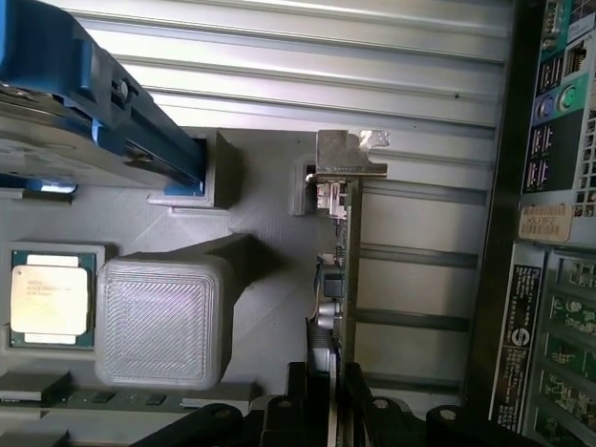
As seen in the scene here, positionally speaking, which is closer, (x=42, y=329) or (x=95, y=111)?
(x=95, y=111)

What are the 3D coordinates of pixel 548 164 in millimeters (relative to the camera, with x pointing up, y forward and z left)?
(30, 189, -126)

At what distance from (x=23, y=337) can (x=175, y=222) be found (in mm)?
106

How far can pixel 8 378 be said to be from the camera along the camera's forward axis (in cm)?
20.6

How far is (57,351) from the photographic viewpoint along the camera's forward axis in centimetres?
20.7

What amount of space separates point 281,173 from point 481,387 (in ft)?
0.550

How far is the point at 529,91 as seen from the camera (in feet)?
0.681

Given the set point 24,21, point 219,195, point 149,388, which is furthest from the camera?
point 219,195

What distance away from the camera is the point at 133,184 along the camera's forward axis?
20.1cm

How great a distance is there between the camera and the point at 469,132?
22.8 centimetres

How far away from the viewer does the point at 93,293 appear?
8.17 inches

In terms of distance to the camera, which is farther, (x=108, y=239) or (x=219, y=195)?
(x=108, y=239)

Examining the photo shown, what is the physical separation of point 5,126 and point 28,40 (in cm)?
3.8

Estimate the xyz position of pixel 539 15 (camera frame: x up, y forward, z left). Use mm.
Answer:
(114, 207, -132)

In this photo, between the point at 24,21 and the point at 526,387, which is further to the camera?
the point at 526,387

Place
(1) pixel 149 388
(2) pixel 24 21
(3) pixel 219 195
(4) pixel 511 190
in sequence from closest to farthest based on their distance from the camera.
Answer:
(2) pixel 24 21, (1) pixel 149 388, (3) pixel 219 195, (4) pixel 511 190

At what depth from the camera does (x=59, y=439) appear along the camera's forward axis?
21.3 cm

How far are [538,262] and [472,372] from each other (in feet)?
0.238

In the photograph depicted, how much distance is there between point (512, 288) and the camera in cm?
21.0

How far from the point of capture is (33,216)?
21.7 cm

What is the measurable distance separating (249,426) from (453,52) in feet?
0.760

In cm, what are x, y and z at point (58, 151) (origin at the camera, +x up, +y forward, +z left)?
(2.3, 11.7, 7.5)

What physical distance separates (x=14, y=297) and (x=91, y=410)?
0.075m
